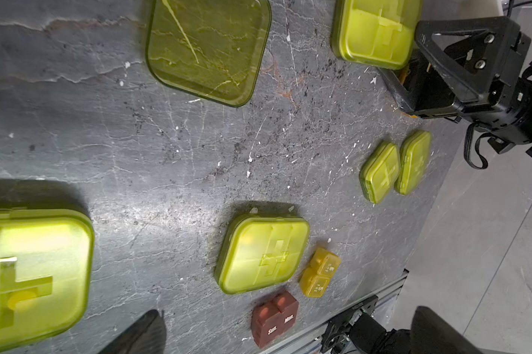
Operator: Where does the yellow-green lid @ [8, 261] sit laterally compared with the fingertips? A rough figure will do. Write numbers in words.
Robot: Thirteen centimetres left
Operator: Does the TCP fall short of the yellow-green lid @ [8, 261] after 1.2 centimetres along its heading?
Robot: Yes
